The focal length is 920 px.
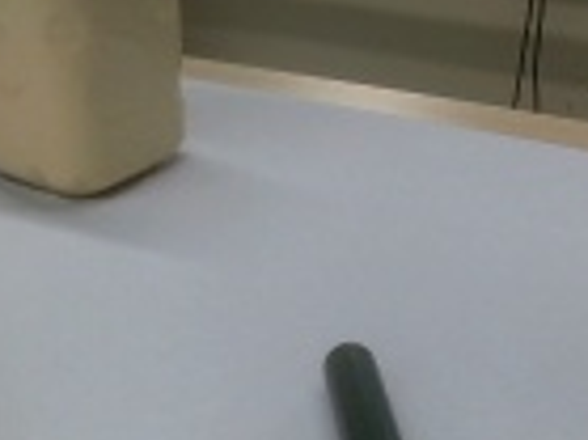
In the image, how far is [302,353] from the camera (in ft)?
0.997

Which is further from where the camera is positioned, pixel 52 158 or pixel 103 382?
pixel 52 158

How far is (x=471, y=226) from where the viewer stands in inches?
15.36

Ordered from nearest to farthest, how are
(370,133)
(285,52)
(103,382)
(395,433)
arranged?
(395,433), (103,382), (370,133), (285,52)

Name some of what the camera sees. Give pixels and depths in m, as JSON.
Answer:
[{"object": "cup", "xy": [69, 48], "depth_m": 0.378}]

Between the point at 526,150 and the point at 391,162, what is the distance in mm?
70

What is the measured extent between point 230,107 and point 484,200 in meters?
0.174

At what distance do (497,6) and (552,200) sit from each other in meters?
1.227

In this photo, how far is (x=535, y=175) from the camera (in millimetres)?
438

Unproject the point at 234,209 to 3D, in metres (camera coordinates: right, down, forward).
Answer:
(-0.026, -0.004, 0.405)

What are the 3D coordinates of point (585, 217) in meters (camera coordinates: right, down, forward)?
(0.123, 0.000, 0.398)

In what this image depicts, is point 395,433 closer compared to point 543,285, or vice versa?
point 395,433

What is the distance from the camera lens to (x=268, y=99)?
53.6 cm

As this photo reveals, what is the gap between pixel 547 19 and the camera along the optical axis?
1.541 m

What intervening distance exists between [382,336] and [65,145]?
16.9 cm

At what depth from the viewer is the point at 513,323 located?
0.322 meters

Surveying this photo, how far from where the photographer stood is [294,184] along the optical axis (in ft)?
1.410

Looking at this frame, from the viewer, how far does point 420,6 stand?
64.13 inches
